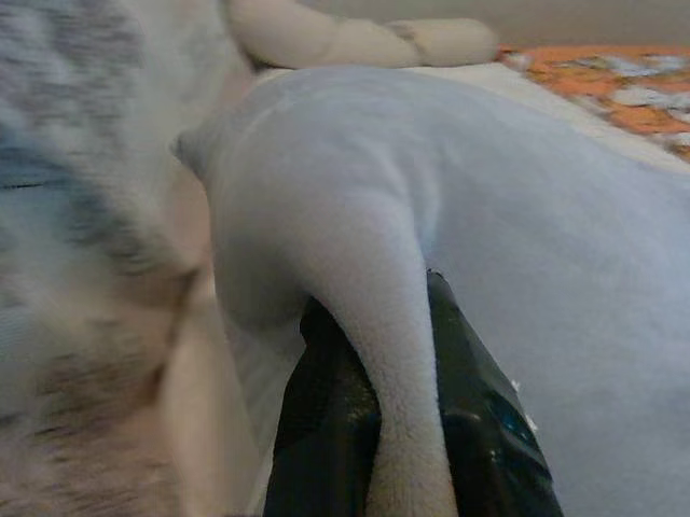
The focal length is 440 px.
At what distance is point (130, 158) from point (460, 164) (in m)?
0.329

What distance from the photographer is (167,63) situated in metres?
0.521

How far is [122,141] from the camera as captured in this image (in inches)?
14.10

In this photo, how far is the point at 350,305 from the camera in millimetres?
64

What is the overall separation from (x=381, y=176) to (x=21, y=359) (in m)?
0.201

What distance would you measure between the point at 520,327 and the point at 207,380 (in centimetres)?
33.0

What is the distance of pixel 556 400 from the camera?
94 mm

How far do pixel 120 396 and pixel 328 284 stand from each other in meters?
0.264

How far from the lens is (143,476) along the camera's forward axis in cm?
27.1

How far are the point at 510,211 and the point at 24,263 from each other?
222 millimetres

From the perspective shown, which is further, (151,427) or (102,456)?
(151,427)

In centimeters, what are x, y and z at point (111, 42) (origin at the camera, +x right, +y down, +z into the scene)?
(-20.0, -18.6, 37.6)

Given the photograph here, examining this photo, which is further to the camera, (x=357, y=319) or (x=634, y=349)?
(x=634, y=349)

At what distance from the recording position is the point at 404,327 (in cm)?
6.2

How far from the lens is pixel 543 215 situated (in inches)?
4.71

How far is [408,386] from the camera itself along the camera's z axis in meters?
0.059

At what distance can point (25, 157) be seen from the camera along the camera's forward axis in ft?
0.756

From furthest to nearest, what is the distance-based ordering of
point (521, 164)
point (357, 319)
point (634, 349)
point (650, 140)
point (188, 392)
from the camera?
point (650, 140) > point (188, 392) > point (521, 164) > point (634, 349) > point (357, 319)

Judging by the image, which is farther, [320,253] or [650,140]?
[650,140]

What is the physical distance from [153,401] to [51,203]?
6.19 inches

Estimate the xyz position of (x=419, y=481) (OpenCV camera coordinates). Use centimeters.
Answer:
(0.9, 2.7, 5.5)

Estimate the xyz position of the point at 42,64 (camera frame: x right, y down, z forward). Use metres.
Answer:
(-0.187, -0.122, 0.275)

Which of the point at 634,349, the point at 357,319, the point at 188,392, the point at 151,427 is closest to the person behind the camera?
the point at 357,319
